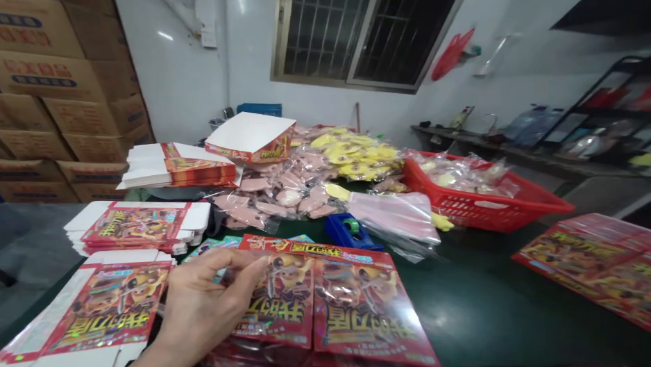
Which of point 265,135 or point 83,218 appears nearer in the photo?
point 83,218

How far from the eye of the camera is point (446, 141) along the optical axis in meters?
2.513

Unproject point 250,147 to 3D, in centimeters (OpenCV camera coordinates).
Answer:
(-19.9, -12.5, 56.7)

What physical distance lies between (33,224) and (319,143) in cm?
216.8

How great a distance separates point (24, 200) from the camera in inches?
57.23

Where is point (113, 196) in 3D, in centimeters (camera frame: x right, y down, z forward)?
(-161.6, 11.7, 140.4)

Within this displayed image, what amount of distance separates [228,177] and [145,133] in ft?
5.370

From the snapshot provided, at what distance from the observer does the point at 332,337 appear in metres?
0.178

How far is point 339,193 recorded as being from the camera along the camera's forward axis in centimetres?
74.1

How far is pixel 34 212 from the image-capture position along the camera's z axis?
1329mm

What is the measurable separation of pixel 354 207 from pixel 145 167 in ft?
1.859

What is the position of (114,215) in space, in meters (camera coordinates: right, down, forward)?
(-0.405, 0.079, 0.350)

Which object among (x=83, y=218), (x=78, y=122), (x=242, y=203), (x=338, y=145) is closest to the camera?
(x=83, y=218)

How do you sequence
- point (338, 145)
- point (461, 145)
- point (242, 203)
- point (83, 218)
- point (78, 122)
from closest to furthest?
point (83, 218) → point (242, 203) → point (338, 145) → point (78, 122) → point (461, 145)

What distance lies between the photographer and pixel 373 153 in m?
0.960

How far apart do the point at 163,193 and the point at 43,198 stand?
2115 millimetres

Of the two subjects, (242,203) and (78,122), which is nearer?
(242,203)

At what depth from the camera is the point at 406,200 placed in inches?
27.86

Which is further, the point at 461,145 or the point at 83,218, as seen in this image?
the point at 461,145

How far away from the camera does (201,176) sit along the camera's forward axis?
496 mm

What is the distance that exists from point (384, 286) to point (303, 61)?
2.526 m

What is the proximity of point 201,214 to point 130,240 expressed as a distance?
0.444 feet

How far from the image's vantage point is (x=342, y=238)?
484mm
